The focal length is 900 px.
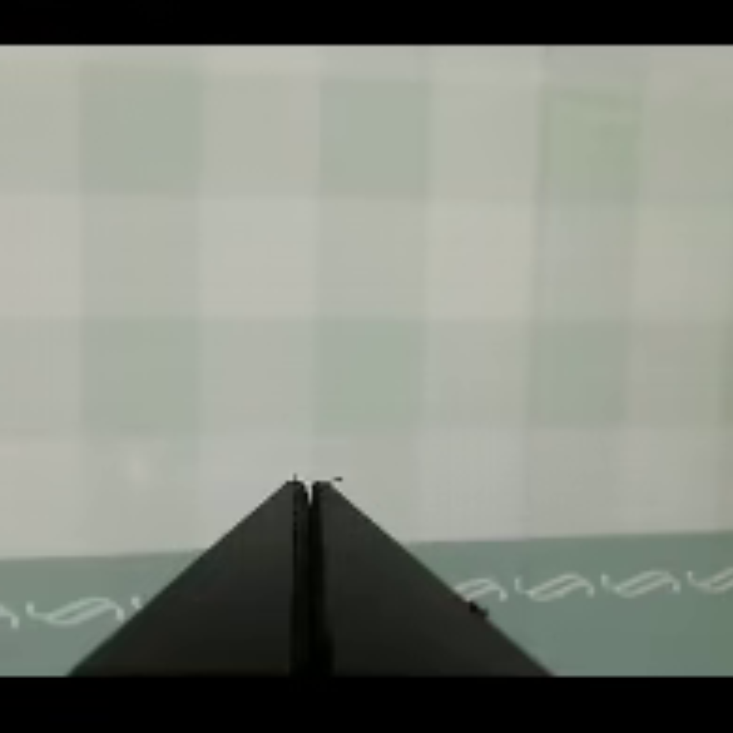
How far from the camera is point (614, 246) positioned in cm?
33.1

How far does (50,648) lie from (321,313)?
0.15 metres

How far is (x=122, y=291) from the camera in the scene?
11.66 inches

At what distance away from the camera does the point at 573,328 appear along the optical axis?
331 mm

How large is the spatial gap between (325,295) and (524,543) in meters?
0.12

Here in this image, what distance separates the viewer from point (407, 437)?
0.32m

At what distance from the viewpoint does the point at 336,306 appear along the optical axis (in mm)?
312

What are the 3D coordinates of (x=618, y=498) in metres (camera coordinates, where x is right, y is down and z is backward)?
(0.094, 0.049, -0.342)

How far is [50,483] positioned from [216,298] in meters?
0.08

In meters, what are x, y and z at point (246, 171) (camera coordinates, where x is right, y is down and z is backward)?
(-0.040, -0.065, -0.301)

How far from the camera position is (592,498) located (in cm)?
34.0

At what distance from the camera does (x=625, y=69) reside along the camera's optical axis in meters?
0.32

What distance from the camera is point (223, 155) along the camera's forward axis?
0.30m

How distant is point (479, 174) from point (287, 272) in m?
0.07

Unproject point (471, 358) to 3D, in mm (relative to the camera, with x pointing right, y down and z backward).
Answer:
(37, -3, -324)

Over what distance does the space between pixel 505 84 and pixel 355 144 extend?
0.188ft

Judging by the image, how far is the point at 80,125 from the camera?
0.29 m

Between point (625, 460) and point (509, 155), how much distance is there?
0.394 ft
